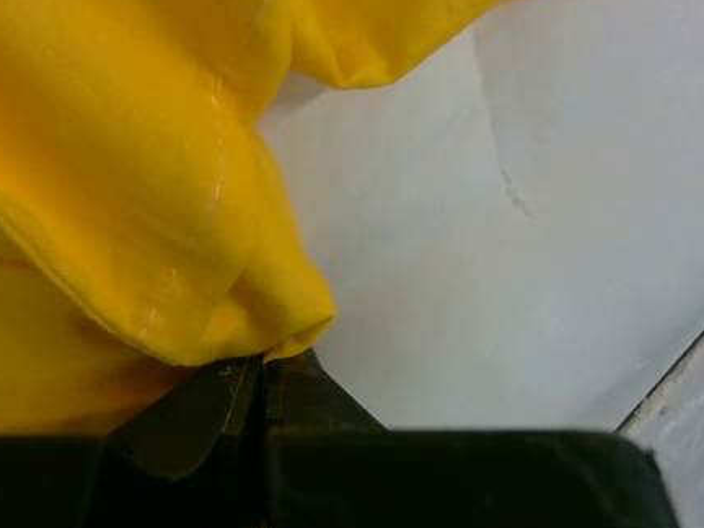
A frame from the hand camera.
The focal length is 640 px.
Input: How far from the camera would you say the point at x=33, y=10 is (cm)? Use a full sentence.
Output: Along the camera's viewing axis, the point at x=33, y=10 is 9.3cm out.
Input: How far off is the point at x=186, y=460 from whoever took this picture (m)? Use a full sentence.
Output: In this image, the depth of the point at x=186, y=460 is roughly 0.069m.
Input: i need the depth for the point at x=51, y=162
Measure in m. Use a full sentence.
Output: Looking through the camera, the point at x=51, y=162 is about 0.101m away.
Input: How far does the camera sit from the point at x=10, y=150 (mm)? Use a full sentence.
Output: Relative to the camera, the point at x=10, y=150 sits at a depth of 98mm.
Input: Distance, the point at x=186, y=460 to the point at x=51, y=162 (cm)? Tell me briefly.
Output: Straight-line distance, the point at x=186, y=460 to the point at x=51, y=162: 5.9cm.
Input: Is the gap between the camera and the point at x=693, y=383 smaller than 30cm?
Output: No
